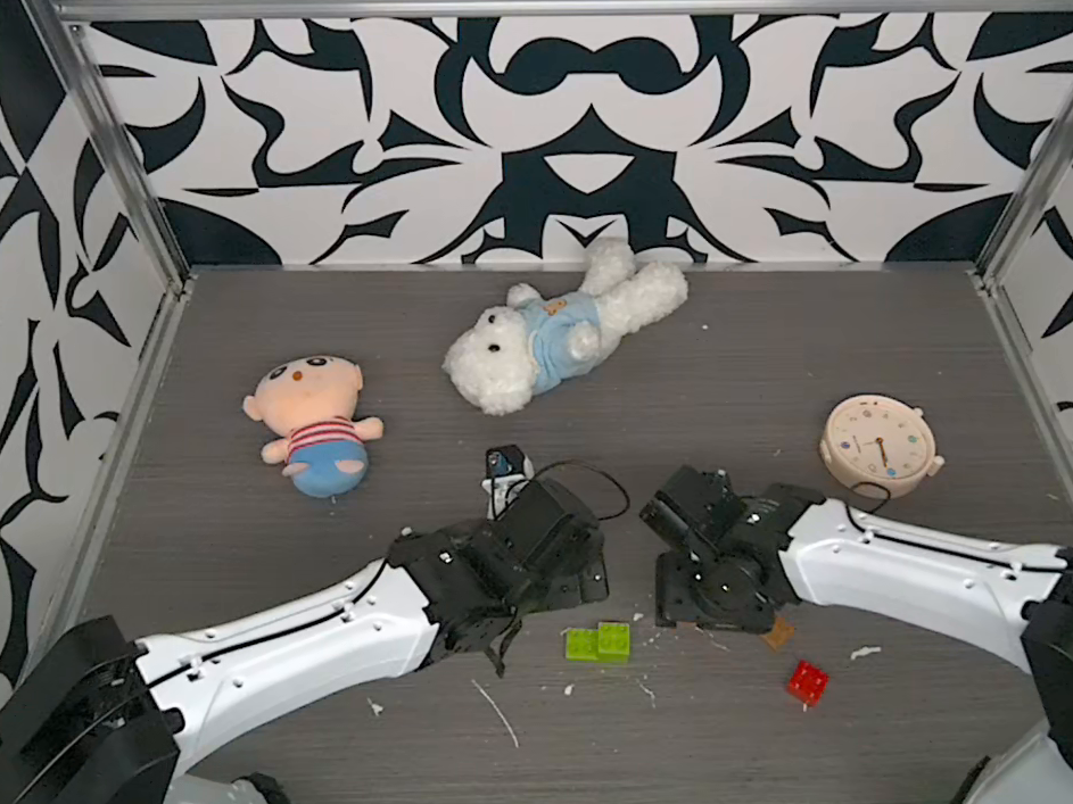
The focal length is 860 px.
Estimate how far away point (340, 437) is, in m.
0.971
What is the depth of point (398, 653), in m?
0.555
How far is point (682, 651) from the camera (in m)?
0.888
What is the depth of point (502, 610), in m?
0.603
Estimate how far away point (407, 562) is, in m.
0.586
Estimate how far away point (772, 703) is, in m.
0.856
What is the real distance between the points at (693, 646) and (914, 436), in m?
0.375
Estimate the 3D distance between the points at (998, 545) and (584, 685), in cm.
46.5
